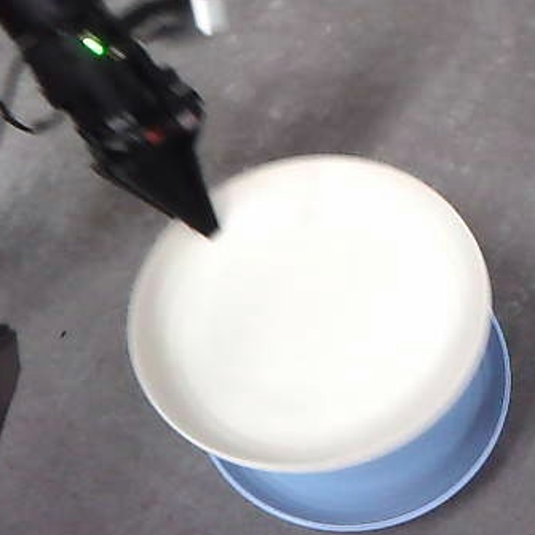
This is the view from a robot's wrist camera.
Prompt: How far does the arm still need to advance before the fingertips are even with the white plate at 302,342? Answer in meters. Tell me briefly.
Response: I'd say 0.229 meters.

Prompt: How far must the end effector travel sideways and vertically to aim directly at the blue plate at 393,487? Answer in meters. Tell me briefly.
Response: Slide 0.064 meters to the right and 0.248 meters down.

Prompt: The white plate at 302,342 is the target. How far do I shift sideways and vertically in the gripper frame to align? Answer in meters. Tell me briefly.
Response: Shift 0.011 meters to the right and 0.156 meters down.

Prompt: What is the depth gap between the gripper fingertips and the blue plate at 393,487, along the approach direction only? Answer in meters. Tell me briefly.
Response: It's 0.218 meters.

